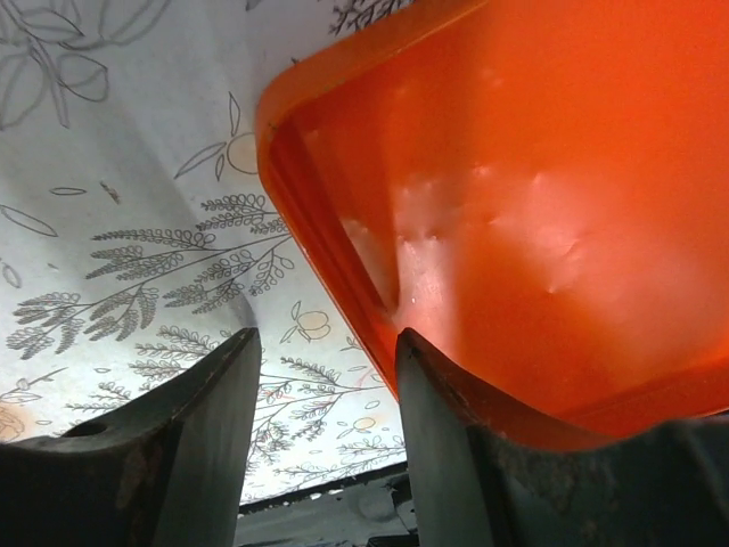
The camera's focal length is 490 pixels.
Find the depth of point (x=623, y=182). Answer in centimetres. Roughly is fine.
14
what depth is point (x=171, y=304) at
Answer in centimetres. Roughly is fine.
14
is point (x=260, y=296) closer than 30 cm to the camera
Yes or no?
yes
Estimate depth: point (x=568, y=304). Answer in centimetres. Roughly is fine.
17
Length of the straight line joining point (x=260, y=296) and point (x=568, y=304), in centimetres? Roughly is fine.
10
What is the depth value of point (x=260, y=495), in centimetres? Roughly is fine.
23
